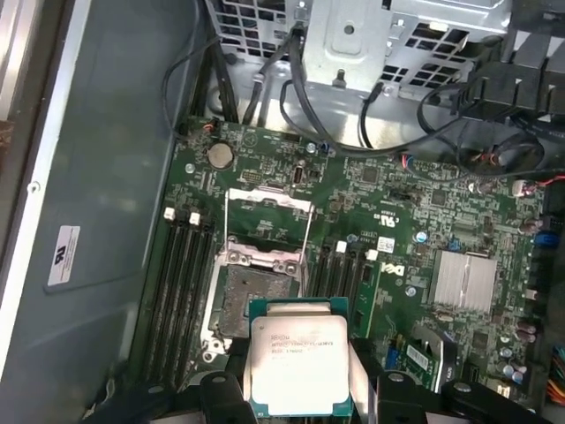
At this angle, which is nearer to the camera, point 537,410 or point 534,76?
point 534,76

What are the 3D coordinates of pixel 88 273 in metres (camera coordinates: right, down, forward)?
(-0.111, 0.033, 0.202)

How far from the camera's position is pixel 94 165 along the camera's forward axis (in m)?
0.187

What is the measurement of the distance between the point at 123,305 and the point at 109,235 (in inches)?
2.64

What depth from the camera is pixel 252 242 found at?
0.285 meters

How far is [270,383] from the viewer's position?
5.99 inches

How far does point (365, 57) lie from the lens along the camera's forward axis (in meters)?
0.208

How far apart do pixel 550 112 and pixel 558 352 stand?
0.175m

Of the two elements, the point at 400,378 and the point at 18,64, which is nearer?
the point at 400,378

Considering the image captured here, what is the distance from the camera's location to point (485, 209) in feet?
0.925

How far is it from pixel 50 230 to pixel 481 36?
0.880 ft

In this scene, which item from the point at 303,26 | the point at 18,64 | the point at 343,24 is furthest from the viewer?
the point at 303,26

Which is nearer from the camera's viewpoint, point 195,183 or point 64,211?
point 64,211

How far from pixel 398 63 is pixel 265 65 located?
4.29 inches

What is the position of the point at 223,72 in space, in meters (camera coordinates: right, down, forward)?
(-0.048, -0.122, 0.298)

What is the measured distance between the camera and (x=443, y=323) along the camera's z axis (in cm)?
27.7

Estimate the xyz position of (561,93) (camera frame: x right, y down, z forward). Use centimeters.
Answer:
(17.4, -7.6, 21.5)

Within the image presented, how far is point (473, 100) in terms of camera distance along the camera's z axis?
21.6 centimetres

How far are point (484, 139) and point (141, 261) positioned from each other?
297mm

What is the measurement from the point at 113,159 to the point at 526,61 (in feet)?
0.844

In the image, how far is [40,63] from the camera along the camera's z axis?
141mm

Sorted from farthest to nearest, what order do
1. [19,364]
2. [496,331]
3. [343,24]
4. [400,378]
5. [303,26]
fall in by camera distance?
[496,331], [303,26], [343,24], [19,364], [400,378]

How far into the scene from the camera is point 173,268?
28.2 centimetres
